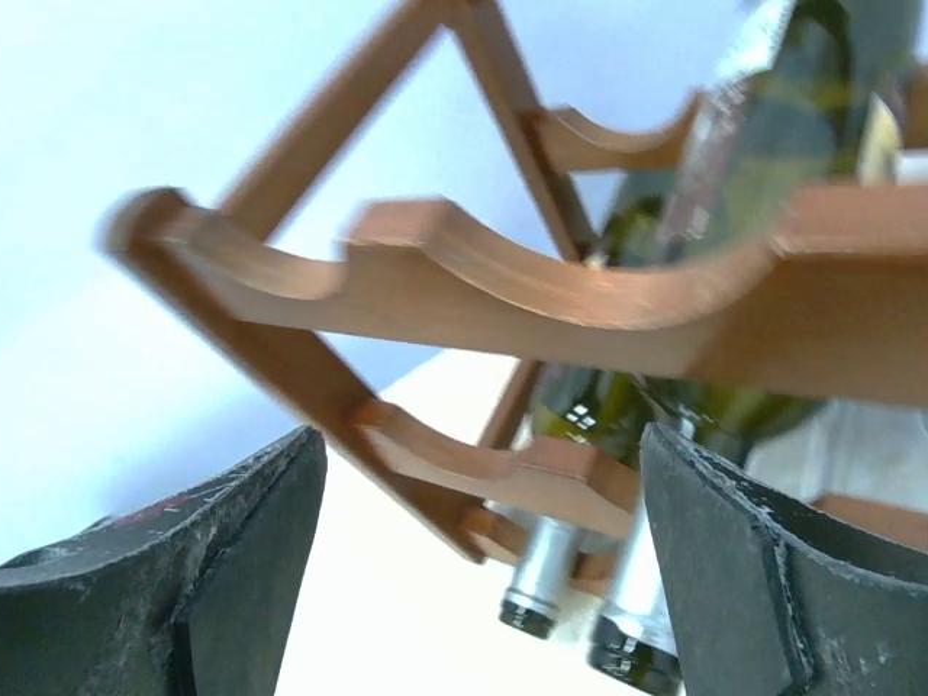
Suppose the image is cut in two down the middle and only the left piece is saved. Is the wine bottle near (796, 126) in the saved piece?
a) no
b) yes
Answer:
a)
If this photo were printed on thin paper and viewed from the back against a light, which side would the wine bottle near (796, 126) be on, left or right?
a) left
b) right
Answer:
a)
